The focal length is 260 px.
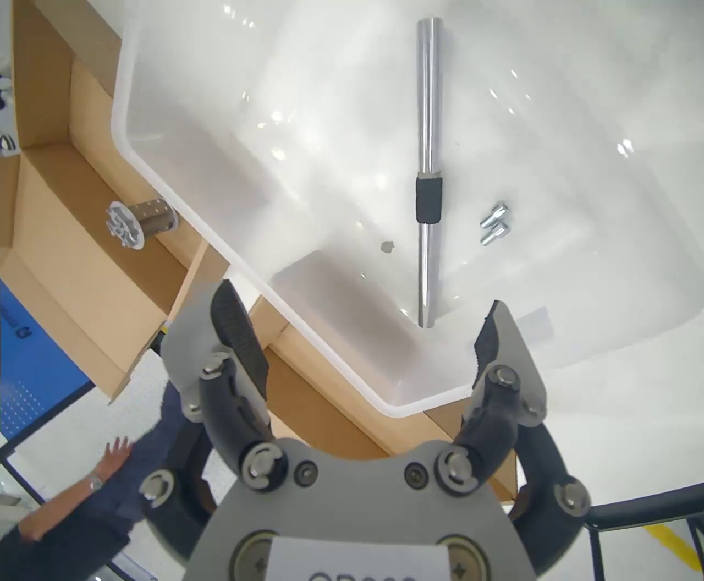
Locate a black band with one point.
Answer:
(429, 200)

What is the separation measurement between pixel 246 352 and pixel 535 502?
0.332 feet

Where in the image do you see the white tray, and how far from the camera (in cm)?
[165, 180], 19.1 cm

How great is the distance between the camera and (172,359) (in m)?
0.09

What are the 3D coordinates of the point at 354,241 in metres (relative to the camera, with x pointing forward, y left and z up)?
(0.251, -0.002, 0.048)

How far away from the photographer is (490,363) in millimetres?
91

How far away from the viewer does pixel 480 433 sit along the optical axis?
0.07 m

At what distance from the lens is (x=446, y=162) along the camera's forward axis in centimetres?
19.0

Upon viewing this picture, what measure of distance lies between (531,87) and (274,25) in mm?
186

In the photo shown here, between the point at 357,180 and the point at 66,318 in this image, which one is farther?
the point at 66,318

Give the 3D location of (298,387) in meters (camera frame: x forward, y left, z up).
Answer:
(0.401, 0.081, -0.146)

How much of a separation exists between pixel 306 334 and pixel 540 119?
0.21 metres

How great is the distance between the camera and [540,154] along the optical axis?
6.53 inches

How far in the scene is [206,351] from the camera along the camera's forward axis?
0.290ft

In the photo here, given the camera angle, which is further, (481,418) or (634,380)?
(634,380)

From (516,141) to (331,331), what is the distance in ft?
0.62

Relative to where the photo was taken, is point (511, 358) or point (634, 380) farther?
point (634, 380)

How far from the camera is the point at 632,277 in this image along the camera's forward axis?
179 mm

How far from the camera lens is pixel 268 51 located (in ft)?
0.64
